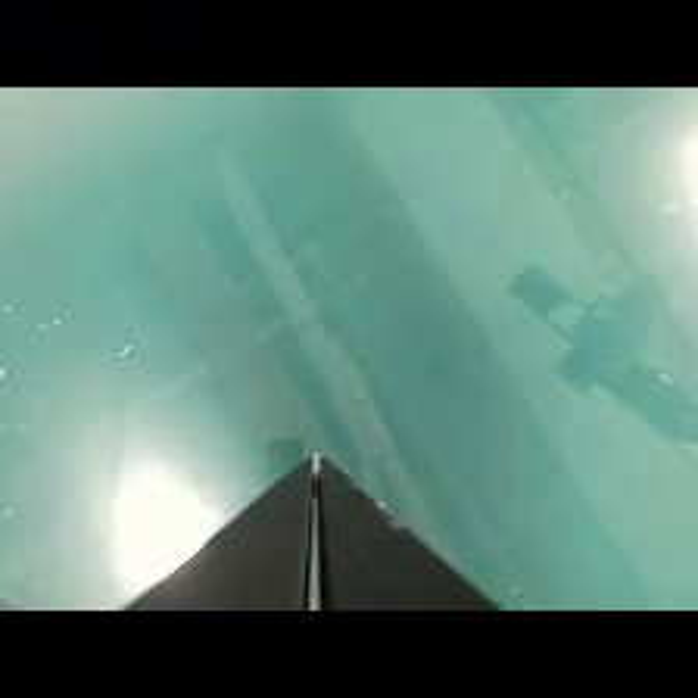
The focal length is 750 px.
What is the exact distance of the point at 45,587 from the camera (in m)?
0.42

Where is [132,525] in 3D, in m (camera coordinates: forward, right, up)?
(0.429, -0.111, -0.094)

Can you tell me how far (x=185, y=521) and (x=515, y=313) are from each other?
23.2 centimetres

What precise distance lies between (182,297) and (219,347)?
0.04m

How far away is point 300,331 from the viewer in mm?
451

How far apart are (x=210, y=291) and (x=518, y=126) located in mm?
222

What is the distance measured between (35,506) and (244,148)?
250mm

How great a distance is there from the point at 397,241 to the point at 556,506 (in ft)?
0.60

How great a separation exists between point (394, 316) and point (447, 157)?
109mm

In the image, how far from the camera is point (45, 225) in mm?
458

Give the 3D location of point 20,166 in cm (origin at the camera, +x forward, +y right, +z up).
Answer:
(46.5, -19.0, 12.1)

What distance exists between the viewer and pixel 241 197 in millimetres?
464

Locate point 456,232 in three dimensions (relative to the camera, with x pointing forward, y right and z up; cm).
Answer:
(46.3, 8.1, 8.0)

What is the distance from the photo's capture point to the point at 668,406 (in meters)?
0.45

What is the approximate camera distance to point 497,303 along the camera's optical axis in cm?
45.6

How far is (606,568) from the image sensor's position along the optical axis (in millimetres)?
429

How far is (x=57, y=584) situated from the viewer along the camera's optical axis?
0.42 meters

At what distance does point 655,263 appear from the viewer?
0.46 m
